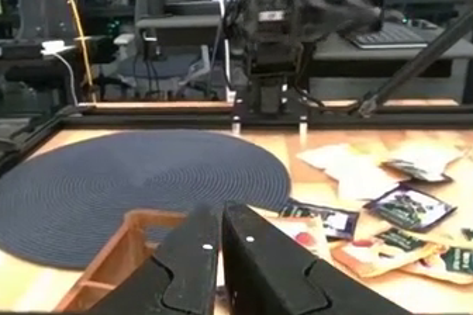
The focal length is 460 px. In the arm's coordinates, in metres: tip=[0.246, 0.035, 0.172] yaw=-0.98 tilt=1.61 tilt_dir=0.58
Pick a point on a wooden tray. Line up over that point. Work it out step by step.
Wooden tray: pixel (127, 249)
Where the gripper would land: below the image
Gap right in the image ≈ -0.059 m
Gap up in the image ≈ 0.236 m
Image right, in the arm's axes = (cos(yaw), sin(yaw)) = (cos(-0.98), sin(-0.98)) = (0.557, -0.830)
Image up, in the arm's axes = (-sin(yaw), cos(yaw)) = (0.830, 0.557)
Move = gap right × image right + gap up × image up = -0.059 × (0.557, -0.830) + 0.236 × (0.830, 0.557) = (0.163, 0.180) m
Goal = tip + move = (0.246, 0.035) + (0.163, 0.180) = (0.409, 0.215) m
Distance to move = √(0.163² + 0.180²) = 0.243 m
Lined up to begin with (within 0.02 m)? 0.243 ≥ 0.02, so no
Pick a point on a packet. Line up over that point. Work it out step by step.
Packet: pixel (377, 255)
Where the gripper would land: below the image
Gap right in the image ≈ 0.156 m
Gap up in the image ≈ 0.247 m
Image right, in the arm's axes = (cos(yaw), sin(yaw)) = (cos(-0.98), sin(-0.98)) = (0.557, -0.830)
Image up, in the arm's axes = (-sin(yaw), cos(yaw)) = (0.830, 0.557)
Move = gap right × image right + gap up × image up = 0.156 × (0.557, -0.830) + 0.247 × (0.830, 0.557) = (0.292, 0.008) m
Goal = tip + move = (0.246, 0.035) + (0.292, 0.008) = (0.538, 0.043) m
Distance to move = √(0.292² + 0.008²) = 0.292 m
Lined up to begin with (within 0.02 m)? 0.292 ≥ 0.02, so no
